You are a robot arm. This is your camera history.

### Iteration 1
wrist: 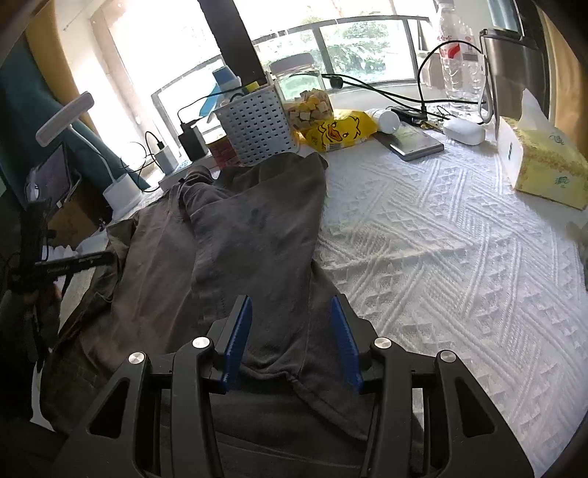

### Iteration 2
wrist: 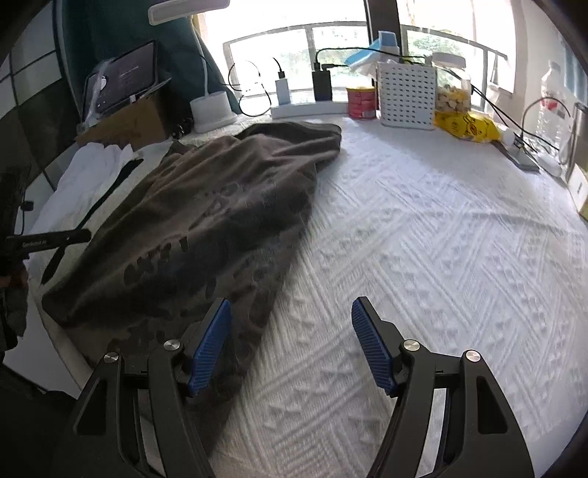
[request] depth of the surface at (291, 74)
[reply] 1594 mm
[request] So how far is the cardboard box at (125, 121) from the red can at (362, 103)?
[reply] 531 mm
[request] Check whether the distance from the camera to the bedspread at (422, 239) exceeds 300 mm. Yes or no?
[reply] no
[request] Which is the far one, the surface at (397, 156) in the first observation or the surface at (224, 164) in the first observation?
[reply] the surface at (224, 164) in the first observation
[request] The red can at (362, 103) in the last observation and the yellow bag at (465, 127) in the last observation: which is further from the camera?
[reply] the red can
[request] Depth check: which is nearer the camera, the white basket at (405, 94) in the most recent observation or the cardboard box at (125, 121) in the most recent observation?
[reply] the white basket
